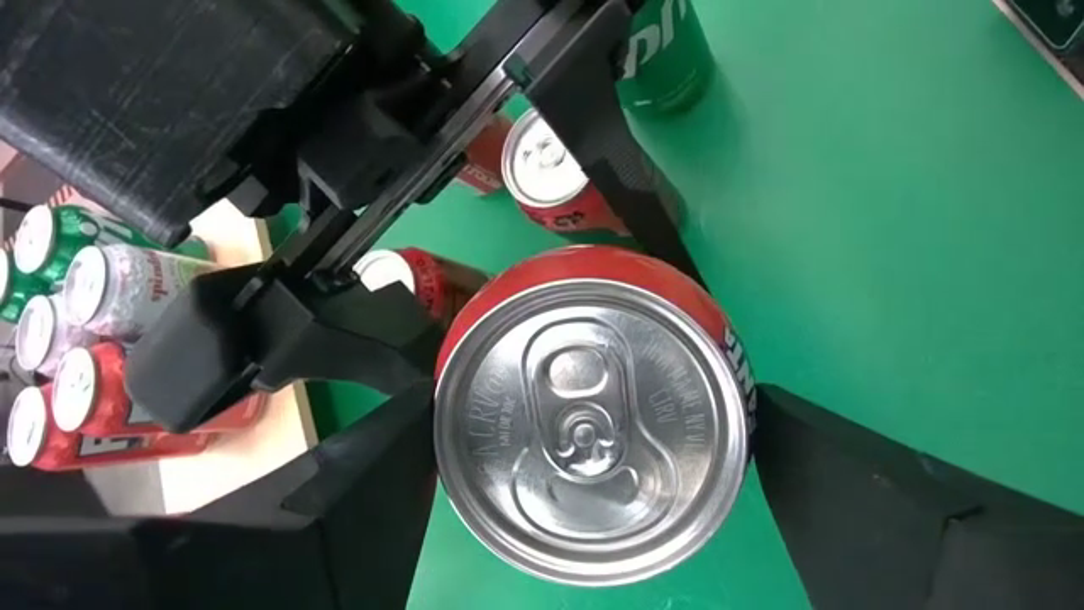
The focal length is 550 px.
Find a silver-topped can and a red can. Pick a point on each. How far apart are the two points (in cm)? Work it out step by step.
Silver-topped can: pixel (126, 280), depth ≈ 36.3 cm
Red can: pixel (480, 175), depth ≈ 38.4 cm
Gap in the image plane ≈ 24.7 cm
Depth gap = 38.4 - 36.3 = 2.1 cm
Straight-line distance = sqrt(gap in the image plane^2 + depth gap^2) = sqrt(24.7^2 + 2.1^2) = 24.8 cm
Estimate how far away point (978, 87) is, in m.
0.285
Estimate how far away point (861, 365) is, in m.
0.293
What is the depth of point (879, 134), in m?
0.304
